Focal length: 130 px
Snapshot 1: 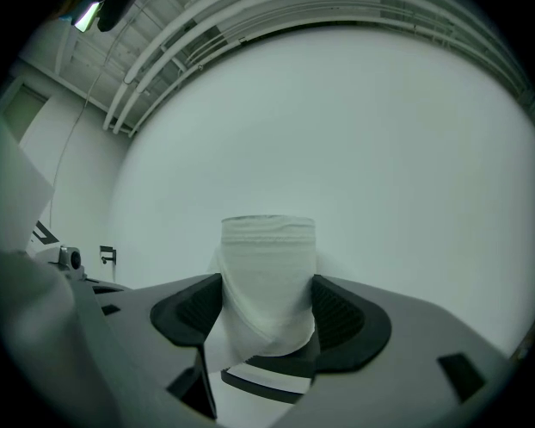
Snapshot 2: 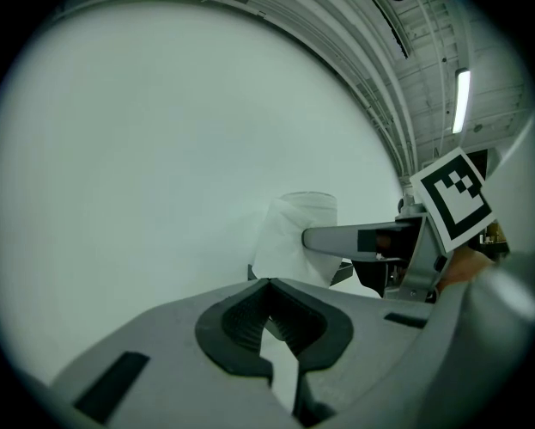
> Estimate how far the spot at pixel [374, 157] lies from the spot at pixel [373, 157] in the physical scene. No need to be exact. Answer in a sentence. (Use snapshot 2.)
That's roughly 75 millimetres.
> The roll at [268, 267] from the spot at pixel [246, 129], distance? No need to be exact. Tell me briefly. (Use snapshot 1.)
approx 246 millimetres
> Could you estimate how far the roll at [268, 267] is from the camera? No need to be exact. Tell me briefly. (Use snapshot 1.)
78 millimetres from the camera.
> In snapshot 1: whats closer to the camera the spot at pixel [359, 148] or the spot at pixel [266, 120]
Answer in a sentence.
The spot at pixel [359, 148] is nearer the lens.
